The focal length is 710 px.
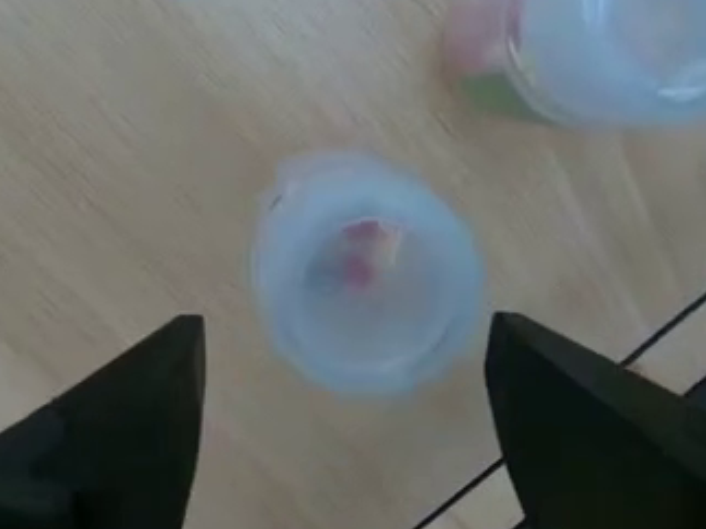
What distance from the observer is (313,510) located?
0.171m

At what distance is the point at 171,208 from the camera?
0.150 meters

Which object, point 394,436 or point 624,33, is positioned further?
point 394,436

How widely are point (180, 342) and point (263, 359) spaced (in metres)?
0.069

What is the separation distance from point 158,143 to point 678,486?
0.379ft

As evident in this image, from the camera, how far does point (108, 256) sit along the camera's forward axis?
15.1cm

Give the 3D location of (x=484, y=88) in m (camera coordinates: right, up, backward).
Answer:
(0.027, 0.036, -0.148)

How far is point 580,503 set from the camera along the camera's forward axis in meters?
0.084

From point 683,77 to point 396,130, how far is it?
0.065 meters

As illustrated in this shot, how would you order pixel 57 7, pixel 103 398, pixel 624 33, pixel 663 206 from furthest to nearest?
pixel 663 206 > pixel 57 7 > pixel 624 33 > pixel 103 398

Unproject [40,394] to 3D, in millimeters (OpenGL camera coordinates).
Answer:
(-139, -58, -307)

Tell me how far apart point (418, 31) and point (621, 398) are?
0.309 ft

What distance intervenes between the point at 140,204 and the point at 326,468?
7.5cm

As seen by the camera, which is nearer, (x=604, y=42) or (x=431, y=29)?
(x=604, y=42)

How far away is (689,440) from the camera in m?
0.071

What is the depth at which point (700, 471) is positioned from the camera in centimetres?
6.6

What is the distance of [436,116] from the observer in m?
0.153

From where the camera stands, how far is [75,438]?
6.5 cm

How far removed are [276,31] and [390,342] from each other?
7.6 cm

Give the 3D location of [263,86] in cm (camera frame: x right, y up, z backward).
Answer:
(-1.9, 3.7, -14.7)

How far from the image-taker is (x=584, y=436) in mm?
82

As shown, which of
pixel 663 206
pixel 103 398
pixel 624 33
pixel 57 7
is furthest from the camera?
pixel 663 206
